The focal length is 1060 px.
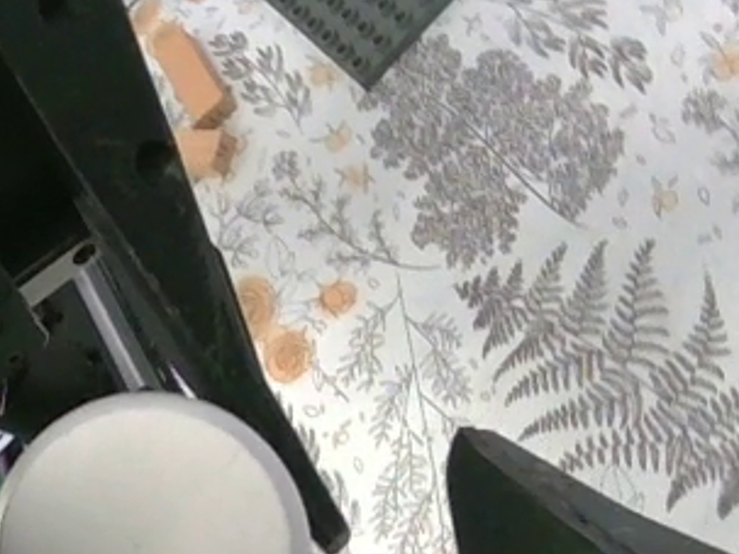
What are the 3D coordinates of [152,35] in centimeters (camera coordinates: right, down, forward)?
(-14.5, -16.0, 69.1)

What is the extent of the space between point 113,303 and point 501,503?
1.692ft

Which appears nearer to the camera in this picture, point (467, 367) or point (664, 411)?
point (664, 411)

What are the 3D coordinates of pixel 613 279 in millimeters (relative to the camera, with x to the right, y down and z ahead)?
(101, 2, 479)

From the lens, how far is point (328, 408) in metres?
0.523

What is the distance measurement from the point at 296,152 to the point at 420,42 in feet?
0.288

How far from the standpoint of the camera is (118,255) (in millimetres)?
184

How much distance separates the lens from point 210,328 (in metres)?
0.184

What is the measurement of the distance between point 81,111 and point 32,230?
1.96 inches

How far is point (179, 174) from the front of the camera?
0.591 feet

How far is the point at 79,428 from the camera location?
0.136 m

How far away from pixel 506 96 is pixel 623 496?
0.672ft

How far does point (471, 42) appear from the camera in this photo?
1.849 feet

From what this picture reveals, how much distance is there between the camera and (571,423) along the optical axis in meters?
0.463

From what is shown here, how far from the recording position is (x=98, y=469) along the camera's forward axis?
135 mm

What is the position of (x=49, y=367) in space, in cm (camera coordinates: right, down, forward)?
(-17.8, 5.0, 56.6)

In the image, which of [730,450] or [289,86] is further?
[289,86]

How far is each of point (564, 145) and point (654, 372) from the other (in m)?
0.119

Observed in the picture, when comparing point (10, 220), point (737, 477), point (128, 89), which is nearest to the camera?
point (128, 89)

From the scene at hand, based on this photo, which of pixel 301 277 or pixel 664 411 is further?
pixel 301 277

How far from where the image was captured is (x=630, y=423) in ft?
1.483

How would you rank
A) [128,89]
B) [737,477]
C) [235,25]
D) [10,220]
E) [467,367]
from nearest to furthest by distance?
[128,89], [10,220], [737,477], [467,367], [235,25]

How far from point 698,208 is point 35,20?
0.367 metres
